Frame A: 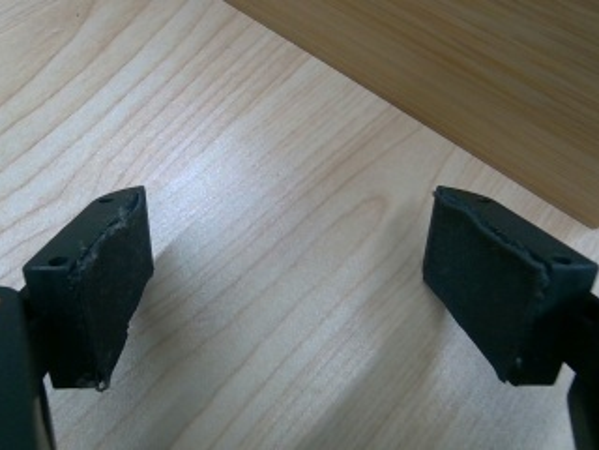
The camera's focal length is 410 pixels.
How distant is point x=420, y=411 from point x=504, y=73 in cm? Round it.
8 cm
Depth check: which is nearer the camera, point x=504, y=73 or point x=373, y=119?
point x=504, y=73
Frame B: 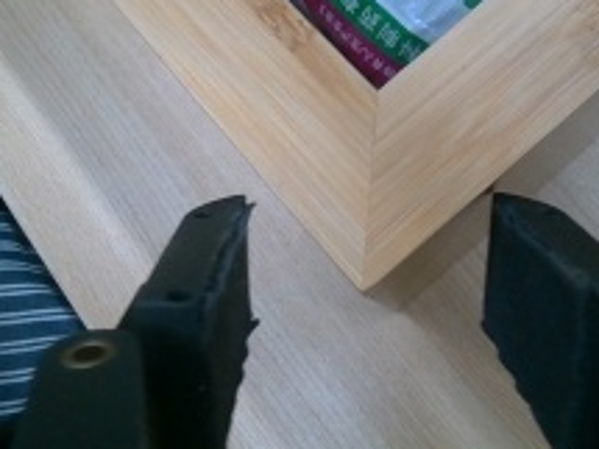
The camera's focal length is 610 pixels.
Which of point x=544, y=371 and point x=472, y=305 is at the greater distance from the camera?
point x=472, y=305
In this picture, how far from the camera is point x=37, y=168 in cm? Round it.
21 cm
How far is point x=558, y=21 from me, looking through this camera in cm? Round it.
10 cm
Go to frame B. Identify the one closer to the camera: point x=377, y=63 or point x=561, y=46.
point x=561, y=46
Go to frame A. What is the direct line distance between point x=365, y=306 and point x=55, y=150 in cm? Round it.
10 cm
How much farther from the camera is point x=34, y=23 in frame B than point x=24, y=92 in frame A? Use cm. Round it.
11 cm
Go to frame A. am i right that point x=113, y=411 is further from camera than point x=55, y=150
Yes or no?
no
